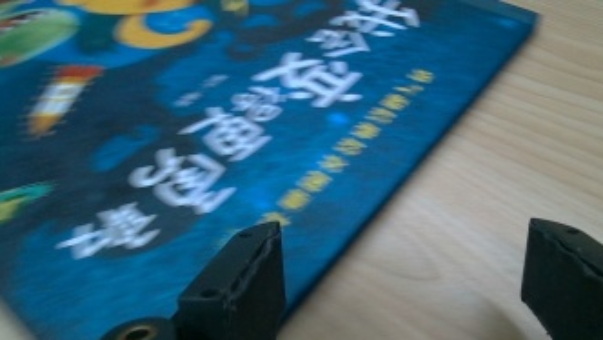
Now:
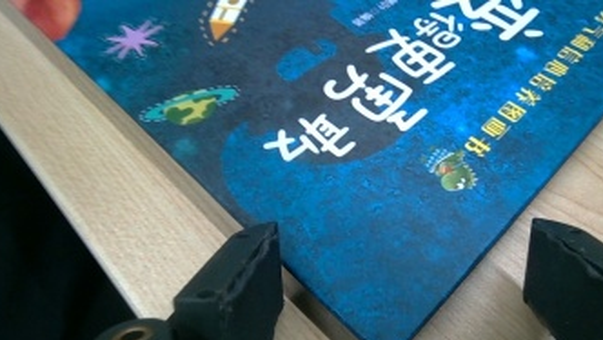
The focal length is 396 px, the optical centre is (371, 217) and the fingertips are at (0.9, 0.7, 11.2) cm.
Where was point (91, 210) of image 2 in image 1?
out of view
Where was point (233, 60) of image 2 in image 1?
[50, 155]
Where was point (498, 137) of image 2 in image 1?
[300, 209]
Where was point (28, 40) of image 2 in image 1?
out of view
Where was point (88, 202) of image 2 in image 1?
out of view
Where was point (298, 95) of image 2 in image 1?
[110, 185]
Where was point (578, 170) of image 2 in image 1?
[382, 231]
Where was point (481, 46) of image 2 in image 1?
[297, 116]
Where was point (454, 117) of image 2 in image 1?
[258, 192]
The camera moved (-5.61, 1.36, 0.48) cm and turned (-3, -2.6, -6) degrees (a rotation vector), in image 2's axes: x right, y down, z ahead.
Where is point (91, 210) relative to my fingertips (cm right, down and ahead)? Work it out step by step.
In image 1: out of view, so can't triangulate
Estimated depth ~ 11.8 cm
Right of the camera = (x - centre x) * depth / focal length = (91 - 371) * 11.8 / 396 = -8.3 cm
Down from the camera = (y - centre y) * depth / focal length = (210 - 217) * 11.8 / 396 = -0.2 cm
Offset = (right, down, depth) - fingertips = (-8.3, -0.2, 11.8) - (0.9, 0.7, 11.2) = (-9.2, -0.9, 0.6) cm
Between the fingers? no
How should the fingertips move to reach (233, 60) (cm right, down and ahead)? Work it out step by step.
In image 1: (50, 155)
Lens distortion: small
With the camera's turn undone = (50, 155) rotated by (3, 2.6, 6) degrees = (84, 104)
Parallax in x = 84 - 233 = -149 px
Pixels from centre = 84 - 371 = -287 px
Depth = (focal length * move right - pixels from centre * move ahead) / parallax = (396 * (-5.61) - (-287) * 0.48) / (-149) = (-2221.56 - (-137.76)) / (-149) = -2083.8 / (-149) = 14.0 cm
Right of the camera = (x - centre x) * depth / focal length = (233 - 371) * 14.0 / 396 = -4.9 cm
Down from the camera = (y - centre y) * depth / focal length = (60 - 217) * 14.0 / 396 = -5.6 cm
Offset = (right, down, depth) - fingertips = (-4.9, -5.6, 14.0) - (0.9, 0.7, 11.2) = (-5.8, -6.3, 2.8) cm
Between the fingers? no
